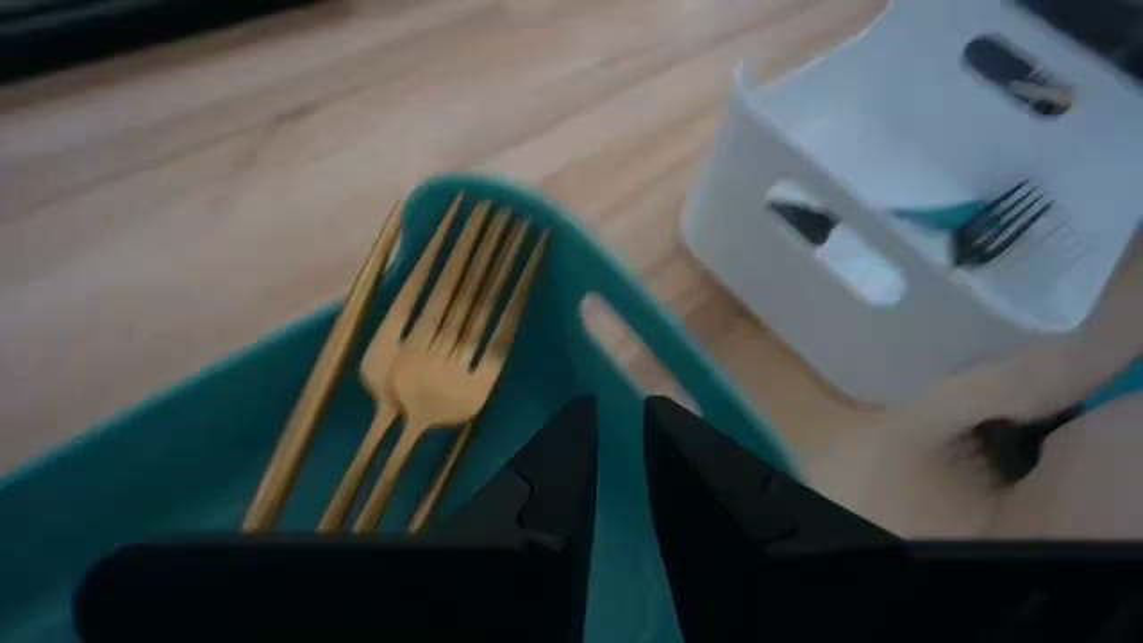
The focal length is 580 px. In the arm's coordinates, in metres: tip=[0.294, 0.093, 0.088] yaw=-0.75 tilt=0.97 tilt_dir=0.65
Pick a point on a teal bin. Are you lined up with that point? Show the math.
Teal bin: at (161, 483)
Where the gripper would land, going straight down: (536, 548)
Offset right in the image ~ -0.103 m
Offset up in the image ~ 0.004 m
Image right, in the arm's axes = (cos(yaw), sin(yaw)) = (cos(-0.75), sin(-0.75)) = (0.732, -0.682)
Image up, in the arm's axes = (-sin(yaw), cos(yaw)) = (0.682, 0.732)
Move = offset right * image right + offset up * image up = -0.103 * (0.732, -0.682) + 0.004 * (0.682, 0.732) = (-0.073, 0.073) m
Target = tip + move = (0.294, 0.093) + (-0.073, 0.073) = (0.221, 0.166) m
Distance to move = sqrt((-0.073)**2 + 0.073**2) = 0.103 m
Lined up (within 0.02 m)? 0.103 >= 0.02, so no
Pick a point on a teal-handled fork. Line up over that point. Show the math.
Teal-handled fork: at (974, 225)
Where the gripper would land, going straight down: (536, 548)
Offset right in the image ~ 0.222 m
Offset up in the image ~ 0.167 m
Image right, in the arm's axes = (cos(yaw), sin(yaw)) = (cos(-0.75), sin(-0.75)) = (0.732, -0.682)
Image up, in the arm's axes = (-sin(yaw), cos(yaw)) = (0.682, 0.732)
Move = offset right * image right + offset up * image up = 0.222 * (0.732, -0.682) + 0.167 * (0.682, 0.732) = (0.276, -0.029) m
Target = tip + move = (0.294, 0.093) + (0.276, -0.029) = (0.570, 0.064) m
Distance to move = sqrt(0.276**2 + (-0.029)**2) = 0.278 m
Lined up to begin with (within 0.02 m)? 0.278 >= 0.02, so no
